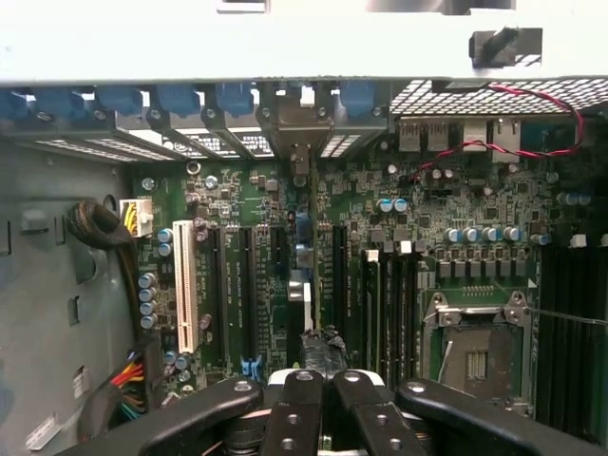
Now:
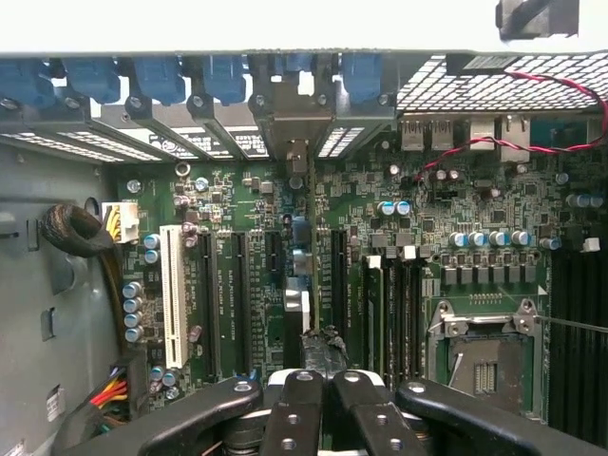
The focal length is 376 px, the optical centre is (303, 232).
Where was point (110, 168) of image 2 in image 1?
[126, 167]
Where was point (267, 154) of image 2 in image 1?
[272, 154]
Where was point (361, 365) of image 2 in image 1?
[360, 352]
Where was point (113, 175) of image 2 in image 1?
[129, 173]
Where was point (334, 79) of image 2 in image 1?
[333, 93]
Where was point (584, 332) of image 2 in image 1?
[571, 322]
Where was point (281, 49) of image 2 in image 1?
[284, 77]
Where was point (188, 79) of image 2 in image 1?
[202, 94]
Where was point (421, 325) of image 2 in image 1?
[416, 315]
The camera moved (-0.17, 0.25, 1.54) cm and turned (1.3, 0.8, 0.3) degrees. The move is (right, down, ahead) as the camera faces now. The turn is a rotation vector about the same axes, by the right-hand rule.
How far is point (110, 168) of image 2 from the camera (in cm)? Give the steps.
Same point in image 1: (126, 167)
Lens distortion: small
With the camera's turn undone = (126, 167) rotated by (-1.3, -0.8, -0.3) degrees = (120, 176)
Shift in x = 120 - 110 = 10 px
Pixels from centre = 120 - 303 = -183 px
Depth = (focal length * move right - pixels from centre * move ahead) / shift = (376 * (-0.17) - (-183) * 1.54) / 10 = (-63.92 - (-281.82)) / 10 = 217.9 / 10 = 21.8 cm
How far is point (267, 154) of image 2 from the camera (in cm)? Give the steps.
Same point in image 1: (272, 154)
Lens distortion: small
With the camera's turn undone = (272, 154) rotated by (-1.3, -0.8, -0.3) degrees = (266, 163)
Shift in y = 163 - 154 = 9 px, too small to triangulate
Depth by eye ≈ 22.5 cm
